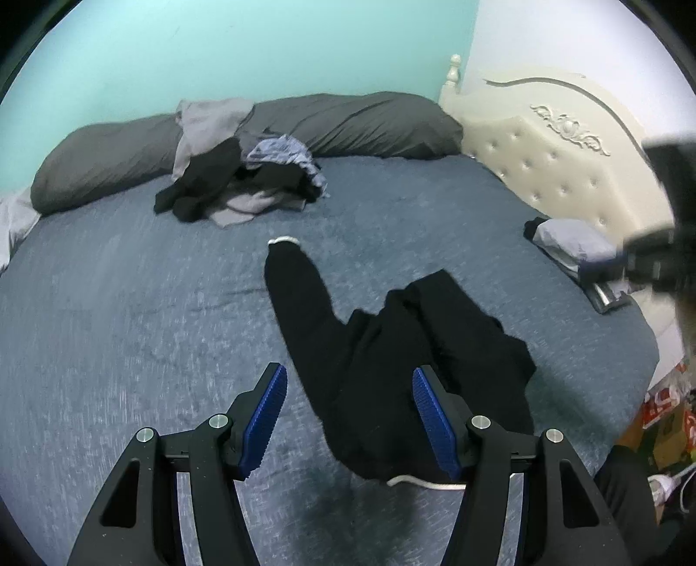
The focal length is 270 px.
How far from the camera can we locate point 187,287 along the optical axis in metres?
0.384

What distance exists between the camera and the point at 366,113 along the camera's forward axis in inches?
32.27

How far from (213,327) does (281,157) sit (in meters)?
0.424

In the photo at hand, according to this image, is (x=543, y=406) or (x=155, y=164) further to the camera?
(x=155, y=164)

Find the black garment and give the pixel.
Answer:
(391,356)

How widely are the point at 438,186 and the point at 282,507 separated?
90.4 cm

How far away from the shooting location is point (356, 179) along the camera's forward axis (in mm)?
756

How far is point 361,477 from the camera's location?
0.808 ft

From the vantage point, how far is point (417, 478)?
21.9cm

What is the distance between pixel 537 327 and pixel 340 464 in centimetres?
43.6

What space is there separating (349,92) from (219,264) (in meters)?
0.988

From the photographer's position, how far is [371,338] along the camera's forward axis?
0.296 m

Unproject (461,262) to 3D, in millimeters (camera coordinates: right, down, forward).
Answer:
(243, -72, 541)

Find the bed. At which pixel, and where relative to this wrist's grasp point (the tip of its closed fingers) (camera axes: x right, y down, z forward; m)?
(130,327), offset (-0.331, 0.012, 0.176)

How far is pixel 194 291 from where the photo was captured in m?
0.381

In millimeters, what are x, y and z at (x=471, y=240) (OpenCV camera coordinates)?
(304, -139, 610)

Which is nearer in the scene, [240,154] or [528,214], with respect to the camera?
[240,154]

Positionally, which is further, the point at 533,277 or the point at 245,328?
the point at 533,277

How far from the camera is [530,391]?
1.098ft
